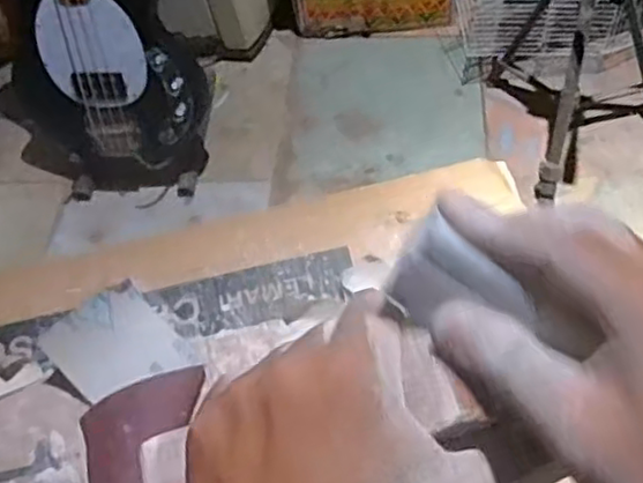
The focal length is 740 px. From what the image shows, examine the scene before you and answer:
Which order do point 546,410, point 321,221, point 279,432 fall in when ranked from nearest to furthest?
point 546,410, point 279,432, point 321,221

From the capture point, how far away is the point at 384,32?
1584 mm

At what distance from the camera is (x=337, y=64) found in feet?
5.10

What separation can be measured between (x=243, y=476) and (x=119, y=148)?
1.10 metres

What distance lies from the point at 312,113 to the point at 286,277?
30.41 inches

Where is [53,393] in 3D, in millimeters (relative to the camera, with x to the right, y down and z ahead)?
(-254, 141, 749)

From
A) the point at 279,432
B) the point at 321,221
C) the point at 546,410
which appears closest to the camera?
the point at 546,410

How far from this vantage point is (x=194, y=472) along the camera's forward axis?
29.6 cm

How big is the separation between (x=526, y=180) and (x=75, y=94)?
79.9 centimetres

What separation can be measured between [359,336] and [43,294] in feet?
1.99

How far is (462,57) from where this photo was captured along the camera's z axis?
4.945 ft

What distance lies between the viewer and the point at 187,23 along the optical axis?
4.693 ft

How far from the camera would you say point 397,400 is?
27.8 centimetres

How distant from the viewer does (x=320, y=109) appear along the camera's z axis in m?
1.50

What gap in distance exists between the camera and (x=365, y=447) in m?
0.27

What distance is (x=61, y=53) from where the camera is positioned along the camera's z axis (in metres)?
1.20

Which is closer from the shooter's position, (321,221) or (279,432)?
(279,432)

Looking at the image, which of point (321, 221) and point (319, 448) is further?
point (321, 221)

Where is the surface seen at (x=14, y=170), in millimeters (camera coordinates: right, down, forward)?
(-602, -145, 1490)

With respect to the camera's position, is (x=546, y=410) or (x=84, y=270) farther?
(x=84, y=270)

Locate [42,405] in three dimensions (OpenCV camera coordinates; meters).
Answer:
(-0.264, 0.151, 0.747)

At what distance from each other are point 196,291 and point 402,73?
89.4 cm

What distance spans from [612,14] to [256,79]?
712 mm
